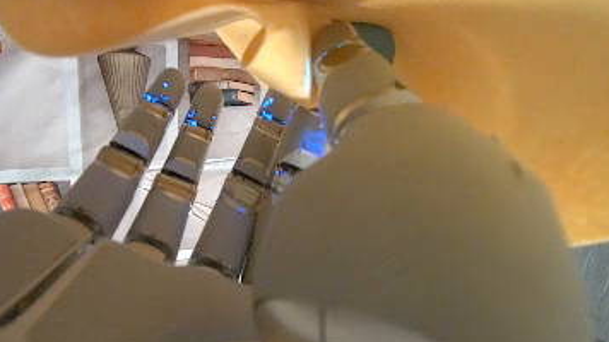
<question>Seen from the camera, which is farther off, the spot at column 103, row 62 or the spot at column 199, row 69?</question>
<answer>The spot at column 199, row 69 is the more distant one.</answer>
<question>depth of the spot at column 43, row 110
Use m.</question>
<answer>0.452 m.</answer>
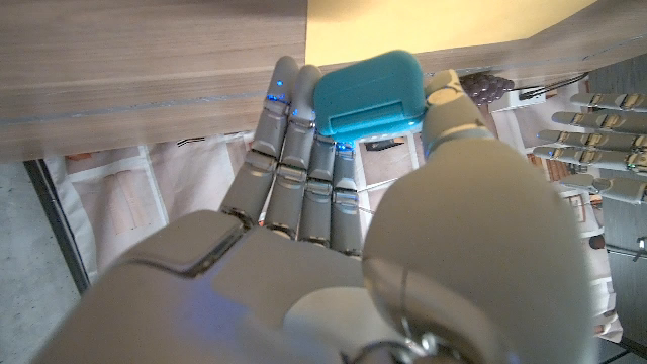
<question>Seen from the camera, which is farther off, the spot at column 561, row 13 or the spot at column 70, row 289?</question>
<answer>The spot at column 70, row 289 is the more distant one.</answer>
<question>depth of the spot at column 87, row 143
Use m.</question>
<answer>0.417 m.</answer>
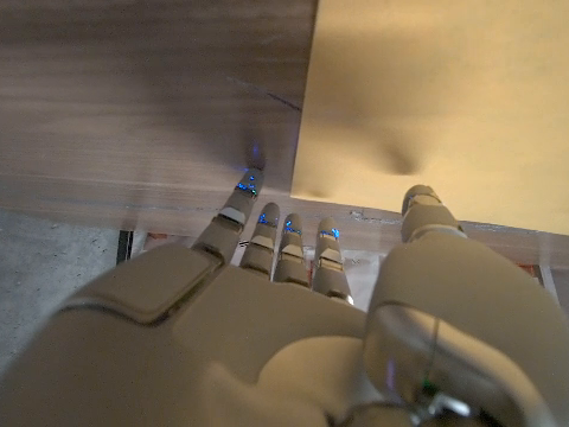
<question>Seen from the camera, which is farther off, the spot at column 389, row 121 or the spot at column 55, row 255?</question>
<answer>The spot at column 55, row 255 is the more distant one.</answer>
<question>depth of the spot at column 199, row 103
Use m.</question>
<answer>0.113 m.</answer>
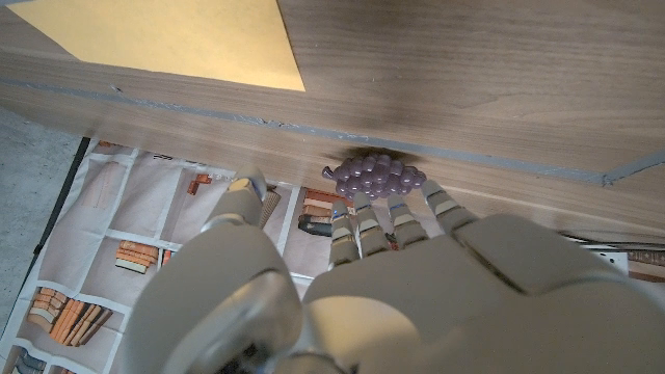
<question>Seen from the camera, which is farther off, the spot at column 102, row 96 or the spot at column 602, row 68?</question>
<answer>The spot at column 102, row 96 is the more distant one.</answer>
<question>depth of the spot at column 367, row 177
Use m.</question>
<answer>0.280 m.</answer>
